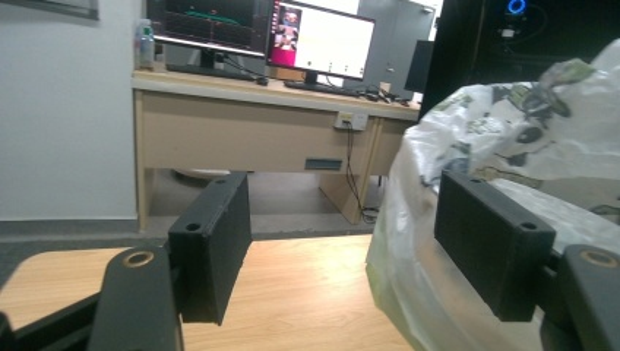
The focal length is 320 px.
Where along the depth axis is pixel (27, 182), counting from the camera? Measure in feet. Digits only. 4.2
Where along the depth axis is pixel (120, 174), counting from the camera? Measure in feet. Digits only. 4.5
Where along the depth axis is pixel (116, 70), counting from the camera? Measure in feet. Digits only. 4.0
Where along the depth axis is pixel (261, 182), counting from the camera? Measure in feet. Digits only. 7.4
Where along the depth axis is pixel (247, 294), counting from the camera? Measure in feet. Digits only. 1.4
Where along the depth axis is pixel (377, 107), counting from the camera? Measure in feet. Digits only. 5.5
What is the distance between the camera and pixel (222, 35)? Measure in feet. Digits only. 5.5
